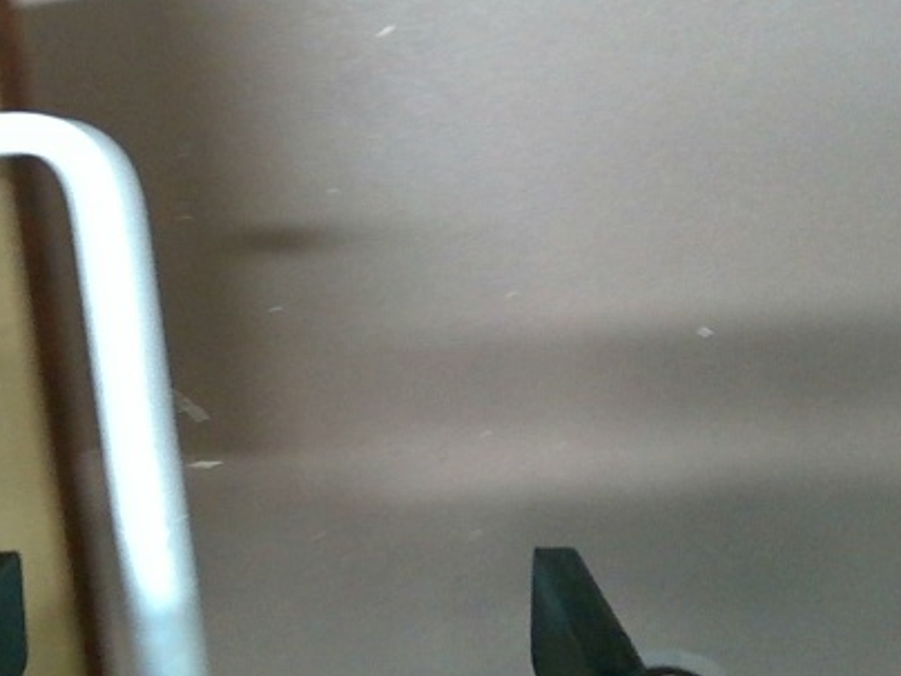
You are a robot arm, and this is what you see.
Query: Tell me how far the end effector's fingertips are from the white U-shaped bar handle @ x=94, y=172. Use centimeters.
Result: ~8.4 cm
